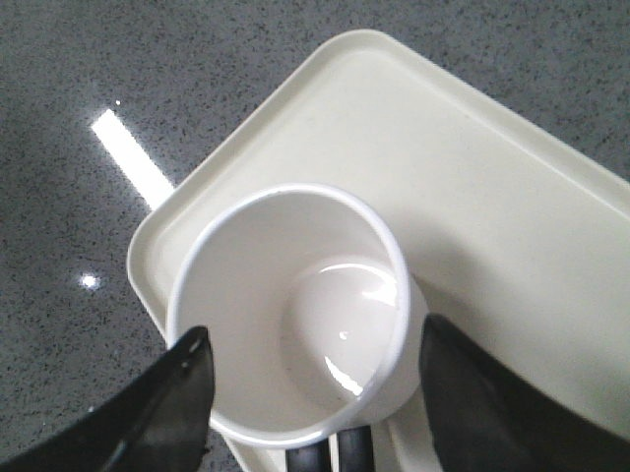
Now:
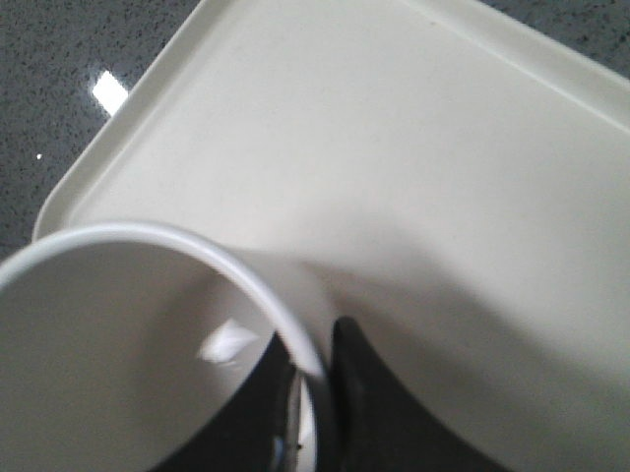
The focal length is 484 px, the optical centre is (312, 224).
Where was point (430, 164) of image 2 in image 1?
[463, 217]
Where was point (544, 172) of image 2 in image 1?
[547, 229]
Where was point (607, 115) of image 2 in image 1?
[592, 193]
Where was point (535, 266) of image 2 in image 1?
[540, 296]
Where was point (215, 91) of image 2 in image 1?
[289, 149]
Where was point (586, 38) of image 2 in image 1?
[578, 138]
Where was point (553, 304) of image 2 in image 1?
[553, 323]
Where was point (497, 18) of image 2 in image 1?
[516, 118]
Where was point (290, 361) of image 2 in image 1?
on the gripper
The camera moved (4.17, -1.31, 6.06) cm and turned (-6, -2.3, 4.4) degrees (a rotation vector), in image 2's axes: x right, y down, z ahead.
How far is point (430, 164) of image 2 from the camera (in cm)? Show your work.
Match in image 1: (463, 217)
Lens distortion: small
Corrected for the turn = (463, 217) rotated by (6, 2.3, -4.4) degrees = (483, 153)
Shift in x = 483 - 430 = 53 px
Pixels from centre = 483 - 312 = 171 px
Depth = (focal length * move right - pixels from centre * move ahead) / shift = (484 * 4.17 - 171 * 6.06) / 53 = (2018.28 - 1036.26) / 53 = 982.02 / 53 = 18.5 cm
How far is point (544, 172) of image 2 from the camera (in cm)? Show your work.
Match in image 1: (547, 229)
Lens distortion: small
Corrected for the turn = (547, 229) rotated by (6, 2.3, -4.4) degrees = (571, 158)
Shift in x = 571 - 544 = 27 px
Pixels from centre = 571 - 312 = 259 px
Depth = (focal length * move right - pixels from centre * move ahead) / shift = (484 * 4.17 - 259 * 6.06) / 27 = (2018.28 - 1569.54) / 27 = 448.74 / 27 = 16.6 cm
